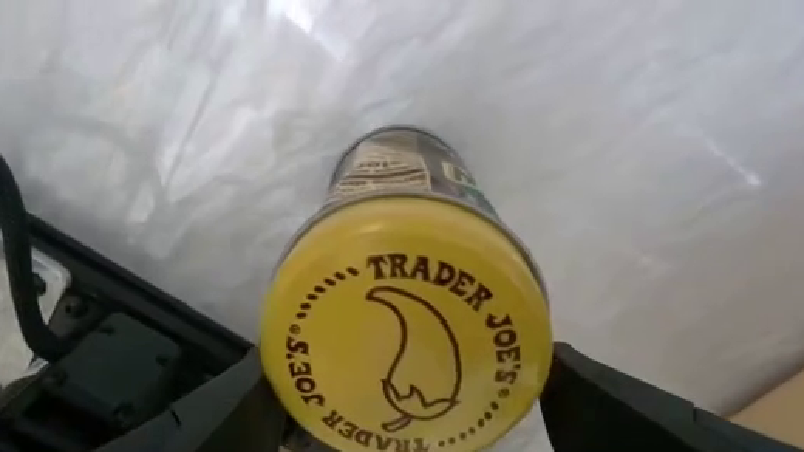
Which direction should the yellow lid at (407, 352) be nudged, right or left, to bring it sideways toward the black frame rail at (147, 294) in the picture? Left
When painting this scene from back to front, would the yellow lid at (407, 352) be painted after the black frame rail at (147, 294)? Yes
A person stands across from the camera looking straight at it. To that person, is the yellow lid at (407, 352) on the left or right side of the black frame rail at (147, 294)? Left
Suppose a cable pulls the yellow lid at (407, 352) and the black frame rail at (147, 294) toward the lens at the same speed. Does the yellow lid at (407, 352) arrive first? Yes
